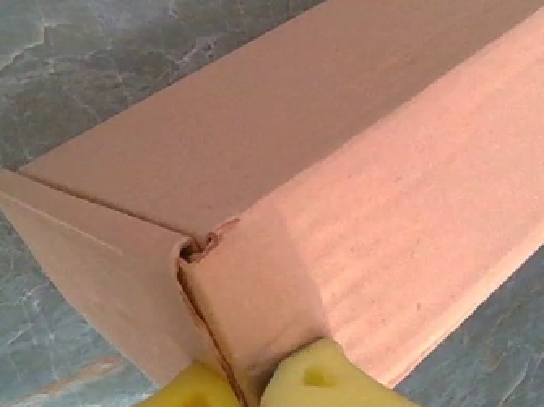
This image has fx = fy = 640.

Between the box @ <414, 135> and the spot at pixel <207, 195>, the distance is 3.4 cm.
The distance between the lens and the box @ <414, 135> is 9.9 cm.
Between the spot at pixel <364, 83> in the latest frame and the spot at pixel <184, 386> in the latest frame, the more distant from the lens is the spot at pixel <364, 83> in the latest frame.
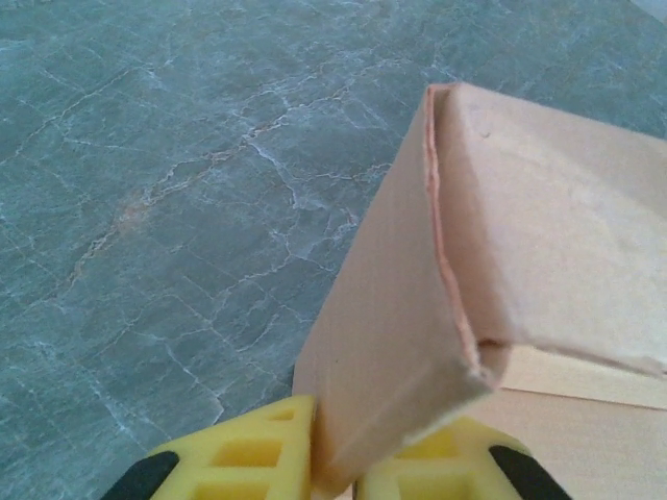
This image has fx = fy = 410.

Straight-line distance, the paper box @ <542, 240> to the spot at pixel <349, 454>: 4.2 cm.
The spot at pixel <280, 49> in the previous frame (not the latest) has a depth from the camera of 16.3 cm.
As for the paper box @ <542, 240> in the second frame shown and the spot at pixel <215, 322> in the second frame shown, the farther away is the spot at pixel <215, 322> in the second frame shown.
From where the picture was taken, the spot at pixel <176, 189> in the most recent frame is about 15.8 cm away.
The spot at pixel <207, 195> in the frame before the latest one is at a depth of 9.1 cm.
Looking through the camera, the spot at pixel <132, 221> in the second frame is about 14.6 cm away.
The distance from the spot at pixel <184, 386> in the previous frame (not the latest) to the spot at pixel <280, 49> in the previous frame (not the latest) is 10.3 cm.
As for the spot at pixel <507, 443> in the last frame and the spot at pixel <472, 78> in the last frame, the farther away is the spot at pixel <472, 78> in the last frame.
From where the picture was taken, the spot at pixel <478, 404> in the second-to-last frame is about 30.3 cm away.
